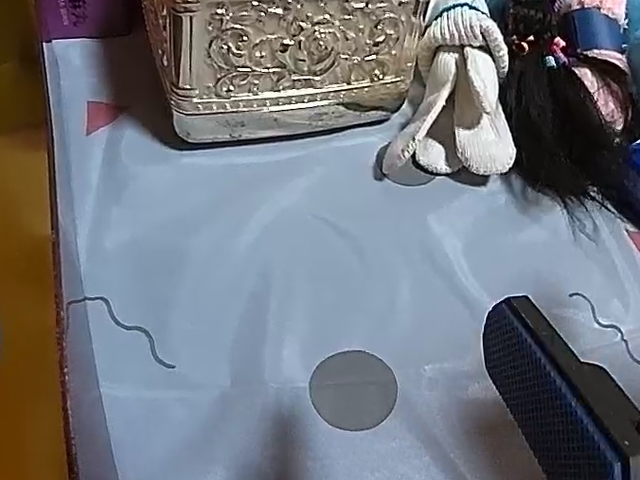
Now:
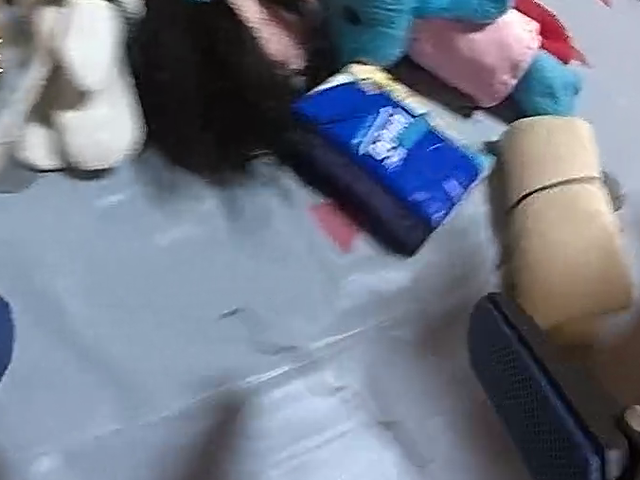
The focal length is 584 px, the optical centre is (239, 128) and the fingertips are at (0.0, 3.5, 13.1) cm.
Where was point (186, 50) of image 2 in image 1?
[546, 101]
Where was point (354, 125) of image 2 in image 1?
out of view
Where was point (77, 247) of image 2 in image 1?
[464, 231]
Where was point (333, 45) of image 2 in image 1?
out of view
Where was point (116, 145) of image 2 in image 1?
[500, 159]
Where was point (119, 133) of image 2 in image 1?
[503, 151]
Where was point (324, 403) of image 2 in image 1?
[639, 368]
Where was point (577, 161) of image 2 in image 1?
out of view
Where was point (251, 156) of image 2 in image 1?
[585, 187]
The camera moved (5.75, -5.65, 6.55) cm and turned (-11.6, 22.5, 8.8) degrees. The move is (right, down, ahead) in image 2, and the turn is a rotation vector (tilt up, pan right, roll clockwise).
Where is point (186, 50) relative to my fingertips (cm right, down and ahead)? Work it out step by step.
Same point in image 1: (546, 101)
Lens distortion: too large to triangulate
Depth by eye ≈ 23.1 cm
Right of the camera = (x - centre x) × depth / focal length = (186 - 239) × 23.1 / 584 = -2.1 cm
Down from the camera = (y - centre y) × depth / focal length = (50 - 128) × 23.1 / 584 = -3.1 cm
From the fingertips = (right, down, depth) - fingertips = (-2.1, -3.1, 23.1) - (0.0, 3.5, 13.1) = (-2.1, -6.6, 10.0) cm
Would closing now pinch that exact spot? no
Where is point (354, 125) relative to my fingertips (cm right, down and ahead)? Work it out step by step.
Same point in image 1: out of view, so can't triangulate
Depth by eye ≈ 22.1 cm
Right of the camera = (x - centre x) × depth / focal length = (354 - 239) × 22.1 / 584 = 4.4 cm
Down from the camera = (y - centre y) × depth / focal length = (125 - 128) × 22.1 / 584 = -0.1 cm
From the fingertips = (right, down, depth) - fingertips = (4.4, -0.1, 22.1) - (0.0, 3.5, 13.1) = (4.4, -3.6, 9.0) cm
Would closing now pinch that exact spot? no
